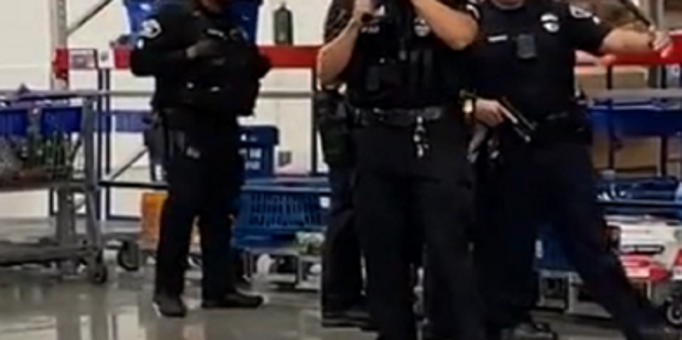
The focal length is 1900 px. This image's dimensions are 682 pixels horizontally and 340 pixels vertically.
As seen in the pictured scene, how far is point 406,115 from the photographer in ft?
23.9

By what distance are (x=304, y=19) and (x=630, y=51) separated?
294 inches

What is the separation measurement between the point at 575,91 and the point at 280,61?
283 centimetres

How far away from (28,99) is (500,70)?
411 centimetres

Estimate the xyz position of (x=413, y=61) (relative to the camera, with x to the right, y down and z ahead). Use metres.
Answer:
(0.28, -0.41, 7.22)

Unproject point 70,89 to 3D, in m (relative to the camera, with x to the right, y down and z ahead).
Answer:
(-1.78, -0.53, 12.59)

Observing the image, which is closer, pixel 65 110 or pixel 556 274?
pixel 556 274

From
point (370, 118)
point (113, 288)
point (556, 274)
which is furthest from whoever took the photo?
point (113, 288)

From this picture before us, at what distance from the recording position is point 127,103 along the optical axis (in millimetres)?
14577

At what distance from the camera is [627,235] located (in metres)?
8.70

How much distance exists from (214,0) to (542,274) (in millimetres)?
2143

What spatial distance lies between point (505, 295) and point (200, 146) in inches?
83.4

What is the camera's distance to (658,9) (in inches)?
419

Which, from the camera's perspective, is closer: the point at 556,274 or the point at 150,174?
the point at 556,274

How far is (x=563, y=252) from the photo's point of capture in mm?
8371

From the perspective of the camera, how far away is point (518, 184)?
26.2 feet

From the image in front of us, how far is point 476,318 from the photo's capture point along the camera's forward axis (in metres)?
7.28

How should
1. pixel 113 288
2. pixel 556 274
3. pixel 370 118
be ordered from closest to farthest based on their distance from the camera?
pixel 370 118
pixel 556 274
pixel 113 288

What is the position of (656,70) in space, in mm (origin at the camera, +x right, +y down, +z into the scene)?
(1838, -580, 11024)

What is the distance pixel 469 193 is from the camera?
24.1ft

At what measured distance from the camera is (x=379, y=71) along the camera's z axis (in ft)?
23.9

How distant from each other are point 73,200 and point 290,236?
180 cm

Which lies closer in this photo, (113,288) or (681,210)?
(681,210)
